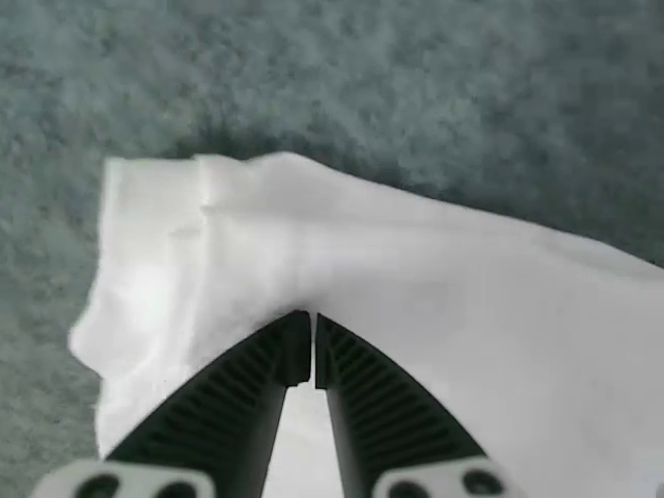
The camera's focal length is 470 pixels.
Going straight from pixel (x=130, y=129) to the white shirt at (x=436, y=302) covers 3.8 in.
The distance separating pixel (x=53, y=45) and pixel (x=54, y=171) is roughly 1.3 in.
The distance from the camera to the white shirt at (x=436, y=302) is 5.4 in.
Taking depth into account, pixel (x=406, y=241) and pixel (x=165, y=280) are 2.8 in apart.
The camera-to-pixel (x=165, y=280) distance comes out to 5.3 in.
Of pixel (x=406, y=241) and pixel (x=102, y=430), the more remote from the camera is pixel (x=102, y=430).
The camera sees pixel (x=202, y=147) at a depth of 4.9 in.
